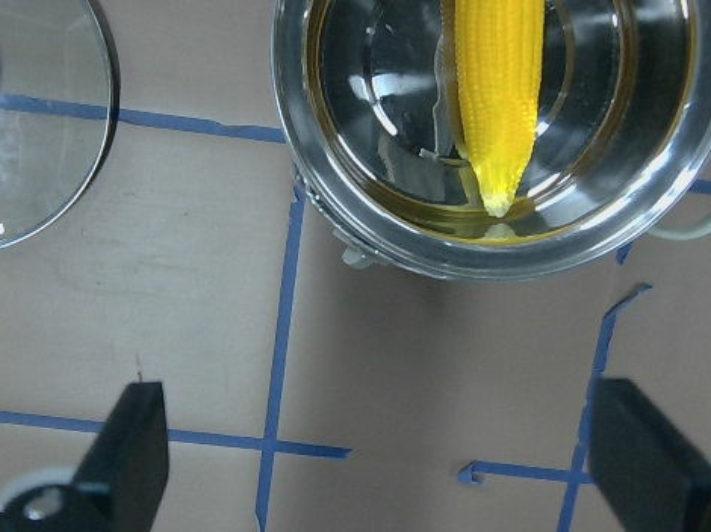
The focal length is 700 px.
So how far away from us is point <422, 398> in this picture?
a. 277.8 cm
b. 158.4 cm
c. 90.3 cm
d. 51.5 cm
d
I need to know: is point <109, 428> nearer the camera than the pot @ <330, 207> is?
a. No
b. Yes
b
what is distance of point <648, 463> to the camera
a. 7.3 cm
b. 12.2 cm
b
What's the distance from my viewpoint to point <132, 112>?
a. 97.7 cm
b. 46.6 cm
b
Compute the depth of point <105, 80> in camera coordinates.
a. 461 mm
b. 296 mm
a
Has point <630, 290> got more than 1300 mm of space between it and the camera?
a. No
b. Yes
a
